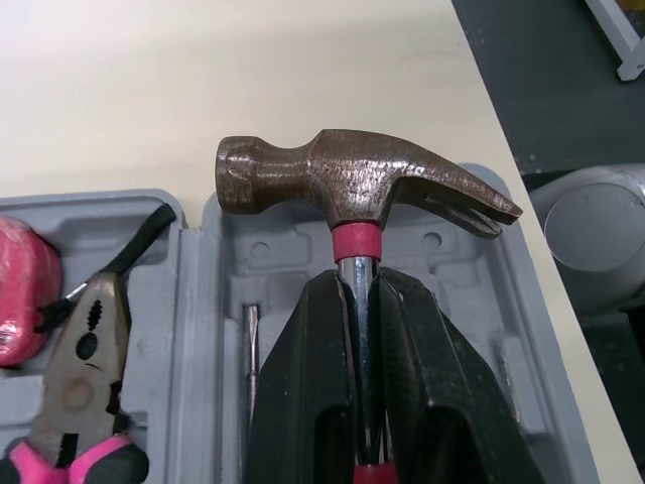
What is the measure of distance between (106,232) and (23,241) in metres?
0.03

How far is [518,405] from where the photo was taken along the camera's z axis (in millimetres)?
128

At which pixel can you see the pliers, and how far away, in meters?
(86, 372), 0.135 meters

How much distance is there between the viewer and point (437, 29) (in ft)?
0.71

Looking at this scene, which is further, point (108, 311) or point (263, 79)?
point (263, 79)

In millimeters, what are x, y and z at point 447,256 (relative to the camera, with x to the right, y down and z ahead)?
(48, 6, 155)

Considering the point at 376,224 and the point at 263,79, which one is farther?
the point at 263,79

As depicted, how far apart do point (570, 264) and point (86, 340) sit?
0.845ft

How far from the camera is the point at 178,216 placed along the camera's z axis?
15.3 centimetres

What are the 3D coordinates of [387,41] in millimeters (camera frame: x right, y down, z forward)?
(35, -109, 215)

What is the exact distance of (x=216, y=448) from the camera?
0.397 ft

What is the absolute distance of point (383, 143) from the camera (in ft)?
0.33

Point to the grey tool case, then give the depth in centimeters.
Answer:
(272, 251), 15.7 centimeters

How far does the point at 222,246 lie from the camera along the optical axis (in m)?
0.15

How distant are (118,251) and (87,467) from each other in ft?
0.26

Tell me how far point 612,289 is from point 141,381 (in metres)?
0.25

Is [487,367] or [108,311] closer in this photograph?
[487,367]

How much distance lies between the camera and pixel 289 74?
0.676ft

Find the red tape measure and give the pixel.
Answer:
(20, 287)

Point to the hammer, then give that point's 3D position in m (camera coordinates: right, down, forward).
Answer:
(362,176), at (0.010, -0.016, 0.099)

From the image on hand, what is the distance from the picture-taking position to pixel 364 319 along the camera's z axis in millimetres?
89
